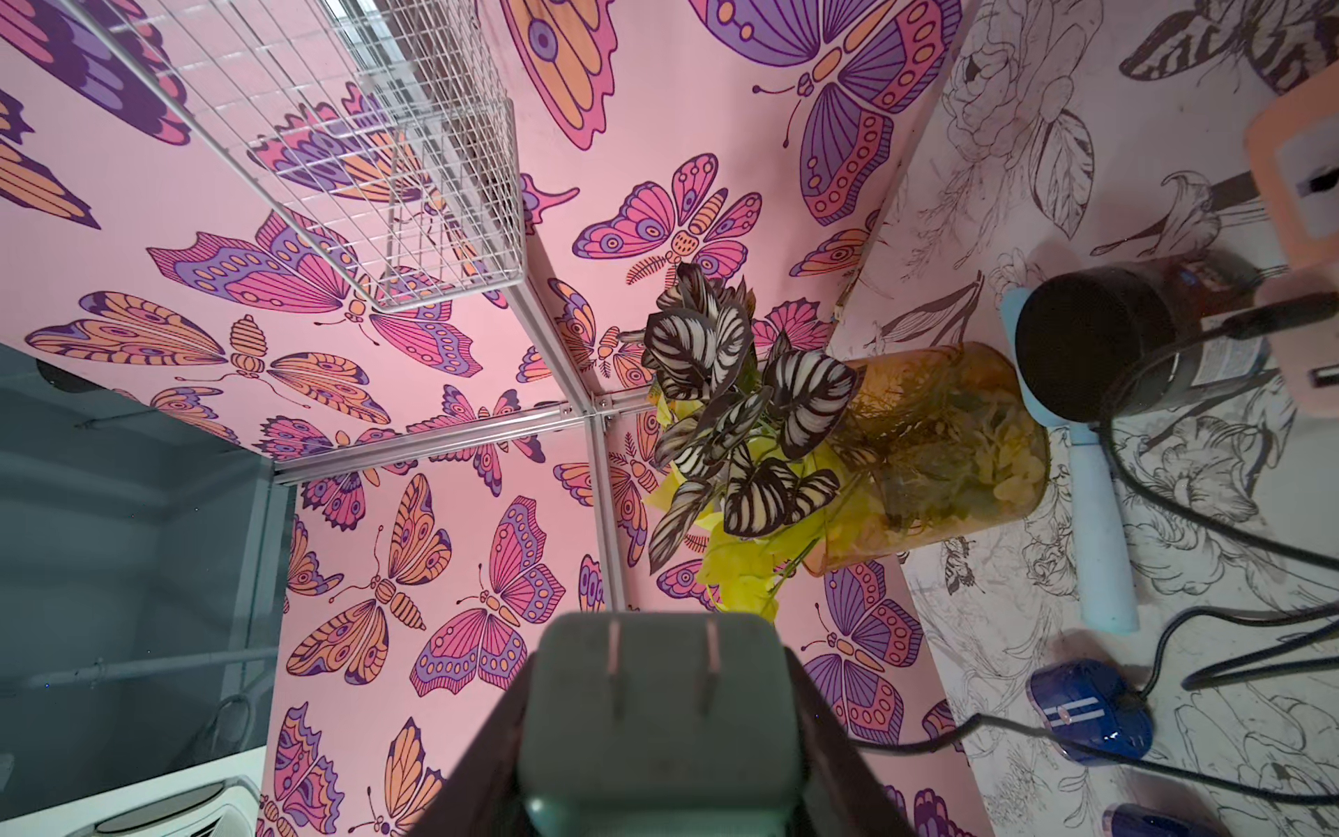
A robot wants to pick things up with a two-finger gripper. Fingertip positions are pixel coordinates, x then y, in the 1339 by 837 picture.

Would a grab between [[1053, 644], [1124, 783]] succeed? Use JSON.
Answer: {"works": true}

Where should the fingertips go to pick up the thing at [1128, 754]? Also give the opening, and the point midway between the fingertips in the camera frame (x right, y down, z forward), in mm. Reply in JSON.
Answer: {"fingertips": [[1063, 638], [1158, 792]], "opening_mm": 84, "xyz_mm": [299, 185, 313]}

